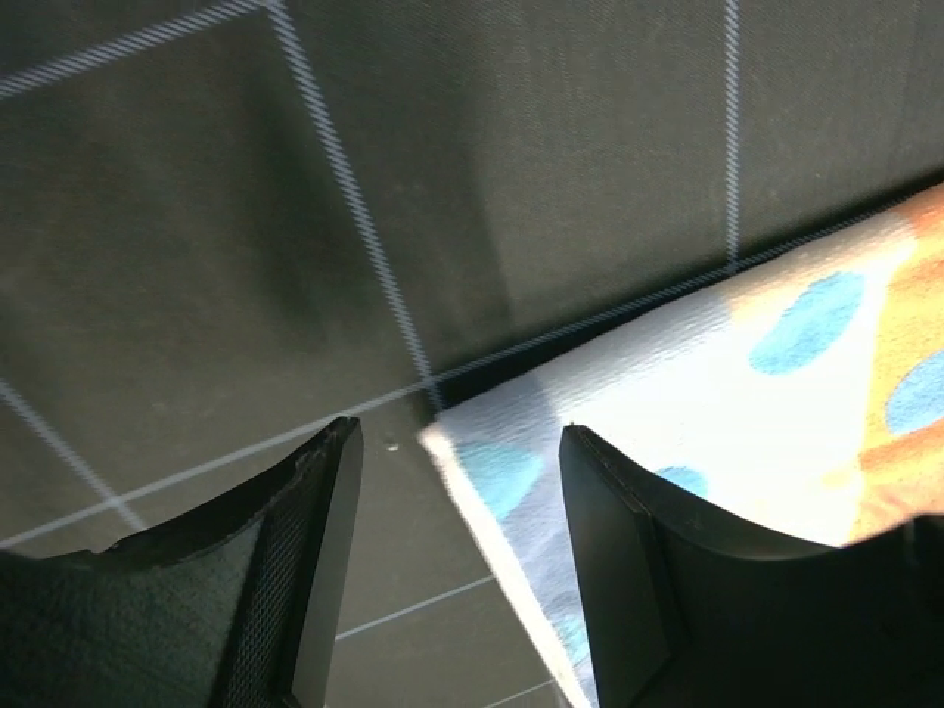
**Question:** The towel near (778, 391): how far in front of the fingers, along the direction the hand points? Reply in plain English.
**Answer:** Along where the gripper points, the separation between its tips and the towel near (778, 391) is 43 millimeters.

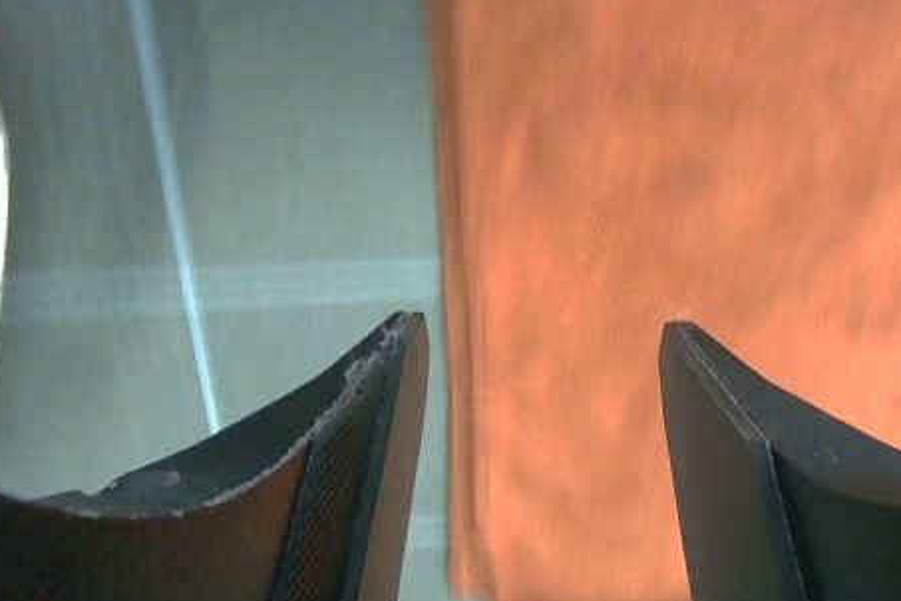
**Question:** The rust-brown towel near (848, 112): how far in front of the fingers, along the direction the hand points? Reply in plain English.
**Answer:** Along where the gripper points, the separation between its tips and the rust-brown towel near (848, 112) is 104 millimeters.

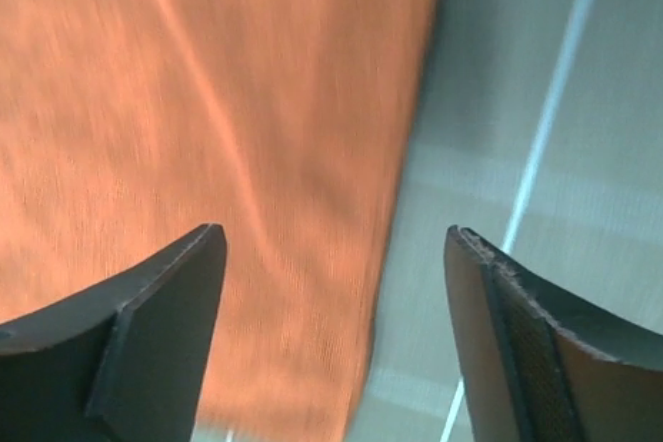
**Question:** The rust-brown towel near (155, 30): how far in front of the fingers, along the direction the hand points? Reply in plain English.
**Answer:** Along where the gripper points, the separation between its tips and the rust-brown towel near (155, 30) is 103 millimeters.

